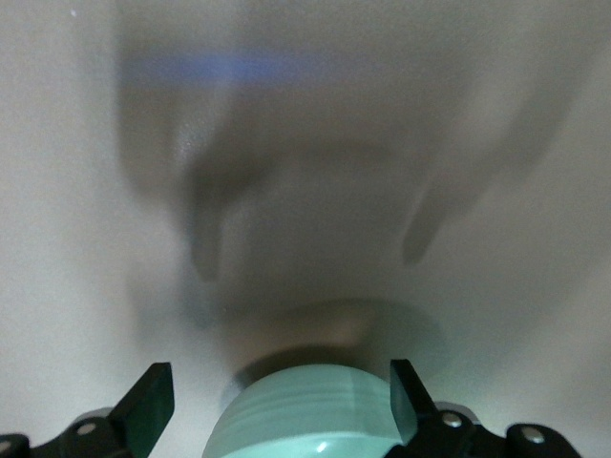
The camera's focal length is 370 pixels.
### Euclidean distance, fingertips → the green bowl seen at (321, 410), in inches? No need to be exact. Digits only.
1

